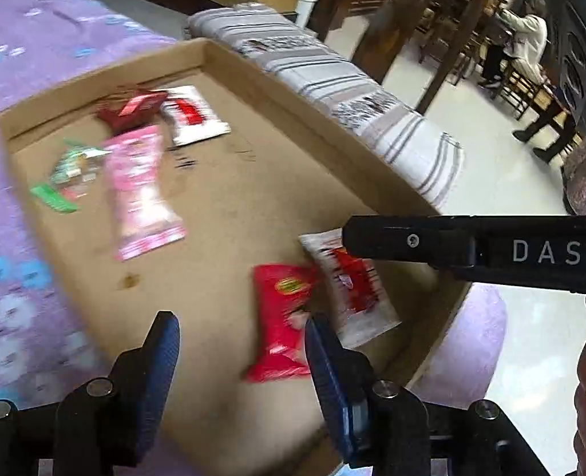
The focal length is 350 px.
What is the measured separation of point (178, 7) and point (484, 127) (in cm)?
245.8

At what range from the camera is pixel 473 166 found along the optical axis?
6.366 ft

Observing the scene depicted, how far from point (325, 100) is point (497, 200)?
1656mm

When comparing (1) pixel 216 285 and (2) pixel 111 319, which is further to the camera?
(1) pixel 216 285

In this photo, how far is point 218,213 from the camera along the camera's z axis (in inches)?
8.79

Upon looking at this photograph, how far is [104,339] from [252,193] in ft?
0.45

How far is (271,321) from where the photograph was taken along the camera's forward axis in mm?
181

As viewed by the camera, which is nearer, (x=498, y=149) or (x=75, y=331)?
(x=75, y=331)

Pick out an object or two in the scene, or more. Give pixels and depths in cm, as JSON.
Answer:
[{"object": "white-and-red packet", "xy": [351, 291], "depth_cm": 20.1}, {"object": "pink packet", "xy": [141, 187], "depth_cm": 19.4}, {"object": "red packet", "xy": [282, 326], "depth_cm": 18.0}, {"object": "shallow cardboard tray", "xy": [248, 206], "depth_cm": 23.3}]

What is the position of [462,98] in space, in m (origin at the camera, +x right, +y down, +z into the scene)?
(1.485, -1.155, 2.595)

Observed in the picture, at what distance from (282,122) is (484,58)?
3926 millimetres

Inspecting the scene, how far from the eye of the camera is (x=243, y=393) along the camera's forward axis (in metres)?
0.17

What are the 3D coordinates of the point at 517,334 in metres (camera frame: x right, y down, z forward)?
(1.019, 0.429, 1.299)

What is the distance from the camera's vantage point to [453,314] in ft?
0.61

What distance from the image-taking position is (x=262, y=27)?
2.520 ft

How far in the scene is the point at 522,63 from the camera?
252.2 cm

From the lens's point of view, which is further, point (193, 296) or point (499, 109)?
point (499, 109)

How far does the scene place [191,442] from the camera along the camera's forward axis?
148 millimetres
